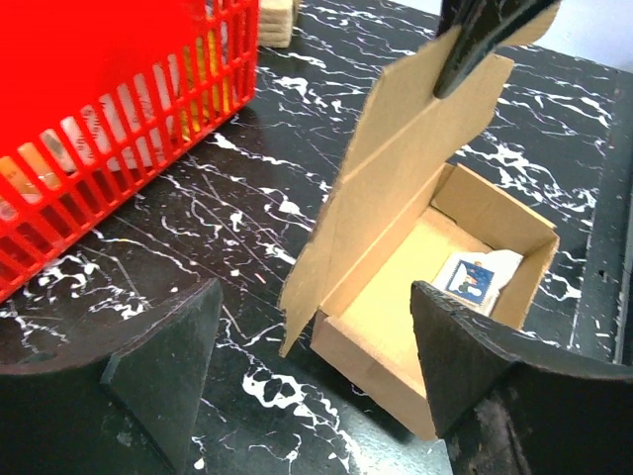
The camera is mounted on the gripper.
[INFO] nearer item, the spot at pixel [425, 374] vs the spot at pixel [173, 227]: The spot at pixel [425, 374].
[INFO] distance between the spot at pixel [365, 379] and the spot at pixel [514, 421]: 16.7 cm.
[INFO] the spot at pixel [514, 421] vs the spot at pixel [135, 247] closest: The spot at pixel [514, 421].
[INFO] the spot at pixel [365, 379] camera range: 22.8 cm.
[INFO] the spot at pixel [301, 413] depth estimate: 25.8 cm.
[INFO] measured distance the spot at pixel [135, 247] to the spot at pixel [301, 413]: 19.1 cm.
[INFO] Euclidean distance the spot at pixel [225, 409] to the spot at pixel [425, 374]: 17.8 cm.
